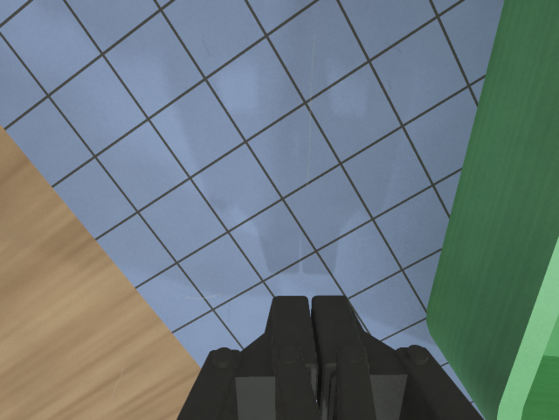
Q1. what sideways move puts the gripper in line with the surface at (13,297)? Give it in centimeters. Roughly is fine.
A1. Approximately 10 cm left.

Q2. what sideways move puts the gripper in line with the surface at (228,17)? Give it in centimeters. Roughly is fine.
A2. Approximately 2 cm left.

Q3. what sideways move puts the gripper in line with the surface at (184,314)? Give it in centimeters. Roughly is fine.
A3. Approximately 4 cm left.

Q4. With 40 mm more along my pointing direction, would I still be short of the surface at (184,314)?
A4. no

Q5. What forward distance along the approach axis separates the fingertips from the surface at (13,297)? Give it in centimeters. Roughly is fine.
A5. 2 cm.

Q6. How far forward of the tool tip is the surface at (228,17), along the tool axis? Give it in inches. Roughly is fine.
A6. Roughly 1 in.

